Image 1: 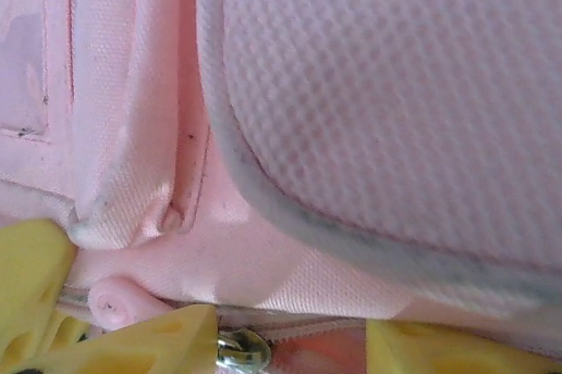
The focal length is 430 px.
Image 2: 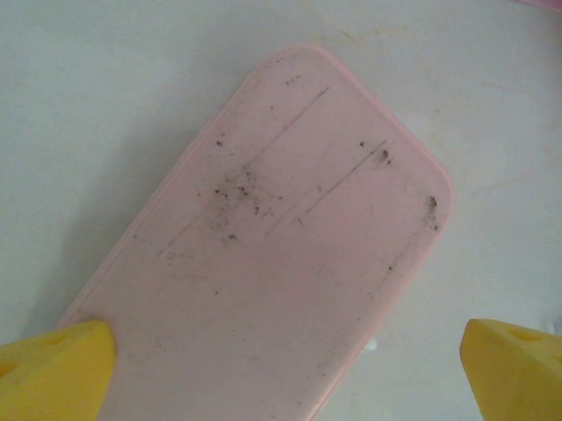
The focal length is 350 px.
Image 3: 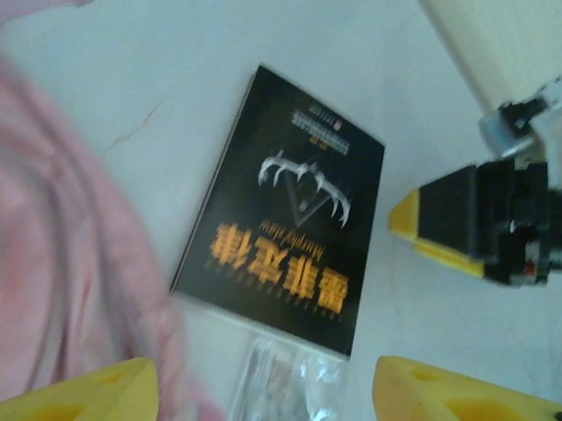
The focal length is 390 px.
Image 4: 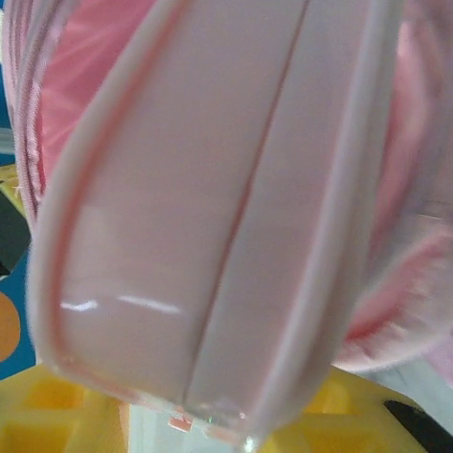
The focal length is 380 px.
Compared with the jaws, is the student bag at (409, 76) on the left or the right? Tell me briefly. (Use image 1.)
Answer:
Right, as far as I can tell.
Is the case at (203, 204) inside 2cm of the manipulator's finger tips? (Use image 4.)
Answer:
no
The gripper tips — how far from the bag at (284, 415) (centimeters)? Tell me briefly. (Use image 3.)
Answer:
Close to 20.1cm.
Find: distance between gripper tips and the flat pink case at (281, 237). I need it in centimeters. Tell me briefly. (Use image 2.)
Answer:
roughly 2.8cm
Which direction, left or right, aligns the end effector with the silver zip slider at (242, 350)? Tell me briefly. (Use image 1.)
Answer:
Left, I think.
